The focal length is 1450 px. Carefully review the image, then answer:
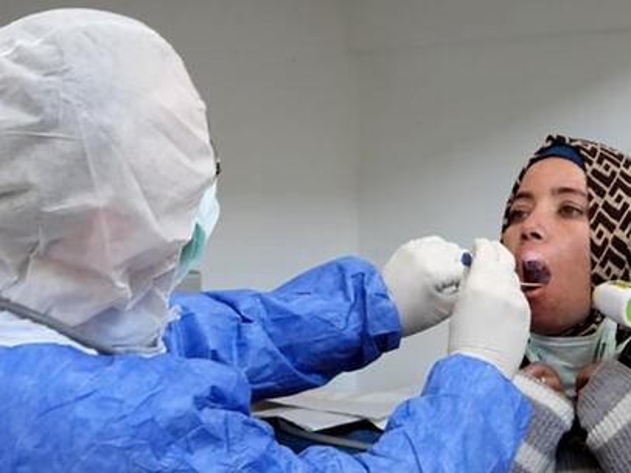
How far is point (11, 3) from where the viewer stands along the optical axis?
2.12 meters

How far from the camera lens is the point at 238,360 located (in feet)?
4.44

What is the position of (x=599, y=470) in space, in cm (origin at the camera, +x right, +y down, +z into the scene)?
(26, 22, 131)

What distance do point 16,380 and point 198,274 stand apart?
1297mm

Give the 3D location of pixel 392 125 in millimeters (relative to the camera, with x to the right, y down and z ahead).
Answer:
(129, -185, 2422)

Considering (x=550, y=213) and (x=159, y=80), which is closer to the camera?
(x=159, y=80)

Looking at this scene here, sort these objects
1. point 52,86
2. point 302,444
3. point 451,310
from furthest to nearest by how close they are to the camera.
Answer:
point 302,444, point 451,310, point 52,86

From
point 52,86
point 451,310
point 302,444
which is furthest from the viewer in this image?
point 302,444

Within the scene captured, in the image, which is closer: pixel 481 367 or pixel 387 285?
pixel 481 367

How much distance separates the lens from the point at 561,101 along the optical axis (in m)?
2.12

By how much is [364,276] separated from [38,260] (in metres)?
0.41

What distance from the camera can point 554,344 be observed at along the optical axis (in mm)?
1390

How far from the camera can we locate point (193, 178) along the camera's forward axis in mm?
1042

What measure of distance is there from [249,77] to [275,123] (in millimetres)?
91

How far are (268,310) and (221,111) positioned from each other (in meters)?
0.98

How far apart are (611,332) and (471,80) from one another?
3.05 feet

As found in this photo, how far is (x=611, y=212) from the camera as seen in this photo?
1.38 meters

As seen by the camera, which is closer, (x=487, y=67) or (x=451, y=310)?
(x=451, y=310)

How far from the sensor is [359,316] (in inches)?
53.6

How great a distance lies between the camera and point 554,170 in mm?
1402

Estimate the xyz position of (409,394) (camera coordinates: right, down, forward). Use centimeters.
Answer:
(15, 25, 228)

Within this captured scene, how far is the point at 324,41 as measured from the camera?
2.42 meters

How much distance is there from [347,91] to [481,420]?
1443 mm
